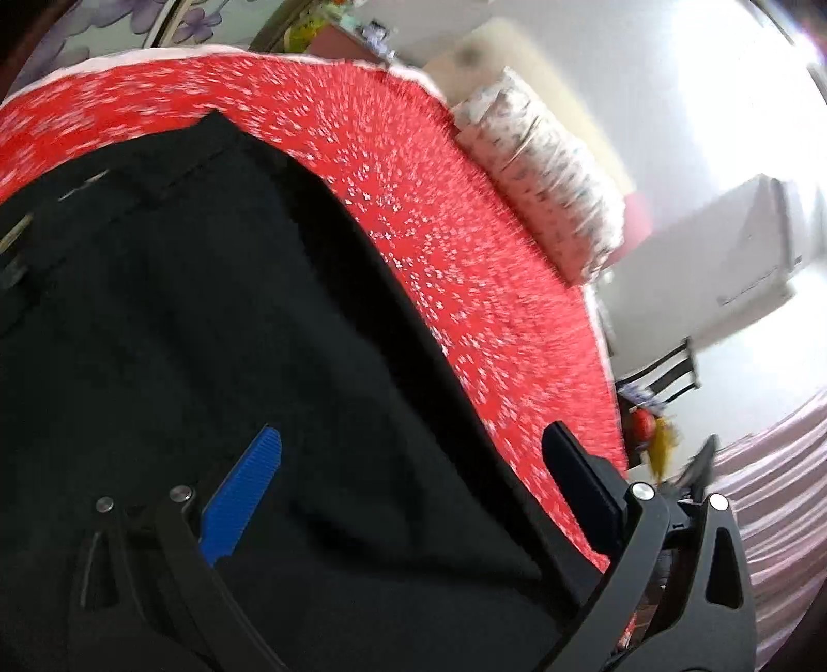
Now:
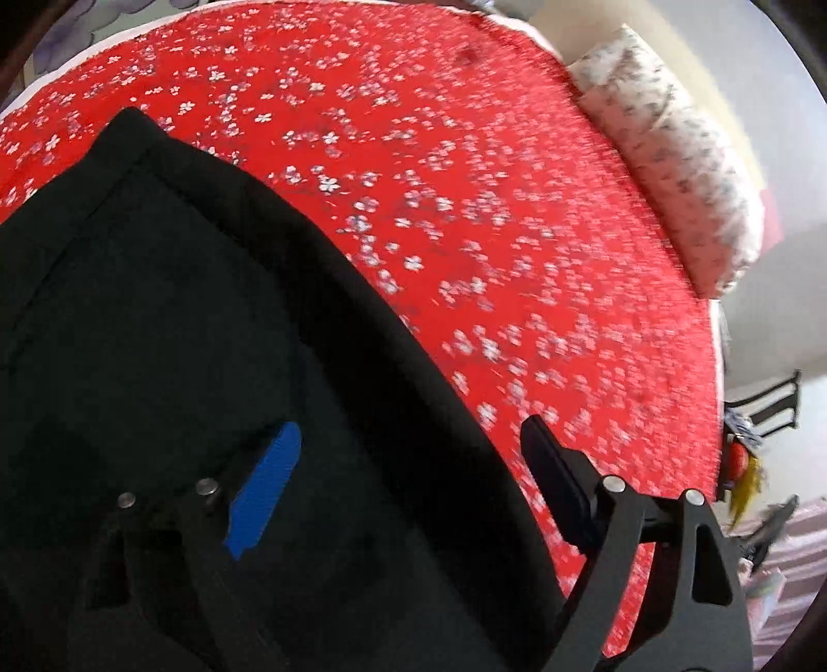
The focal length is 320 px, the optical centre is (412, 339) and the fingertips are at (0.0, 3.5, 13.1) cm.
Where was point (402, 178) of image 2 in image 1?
[345, 181]
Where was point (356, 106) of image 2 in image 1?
[318, 141]
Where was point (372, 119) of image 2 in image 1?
[327, 149]
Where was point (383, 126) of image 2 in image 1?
[333, 154]
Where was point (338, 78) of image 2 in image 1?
[307, 123]
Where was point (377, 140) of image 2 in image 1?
[331, 161]
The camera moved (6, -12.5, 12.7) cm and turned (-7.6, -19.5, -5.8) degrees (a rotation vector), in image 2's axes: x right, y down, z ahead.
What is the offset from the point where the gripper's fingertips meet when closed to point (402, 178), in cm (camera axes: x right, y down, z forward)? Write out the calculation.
Same point in image 1: (345, 181)
Lens distortion: too large to triangulate
Depth by eye: about 18.1 cm
Right of the camera: about -0.6 cm
Down from the camera: about -10.1 cm
From the fingertips = (right, down, depth) - fingertips = (-0.6, -10.1, 18.1) - (0.0, 3.5, 13.1) = (-0.6, -13.6, 5.0) cm
If I closed now, would that point be between the fingertips? no
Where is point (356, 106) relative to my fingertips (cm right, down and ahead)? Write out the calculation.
Same point in image 1: (318, 141)
Lens distortion: too large to triangulate
Depth by eye: about 17.8 cm
Right of the camera: about -3.9 cm
Down from the camera: about -16.4 cm
From the fingertips = (right, down, depth) - fingertips = (-3.9, -16.4, 17.8) - (0.0, 3.5, 13.1) = (-3.9, -19.9, 4.7) cm
If I closed now, would that point be between the fingertips? no
